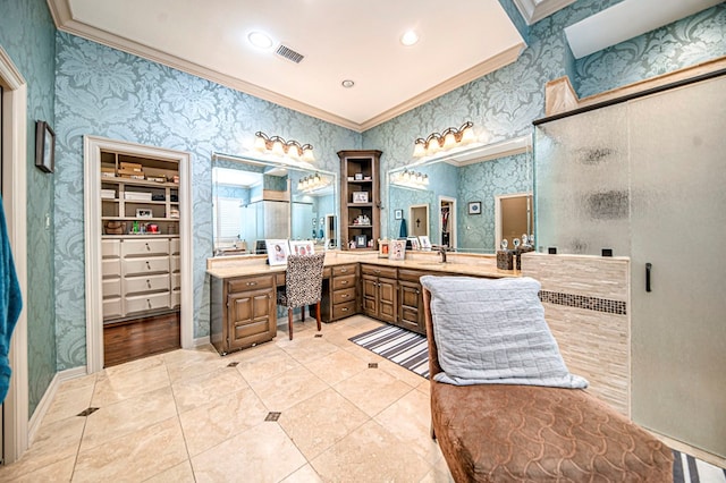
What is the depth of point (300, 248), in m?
3.635
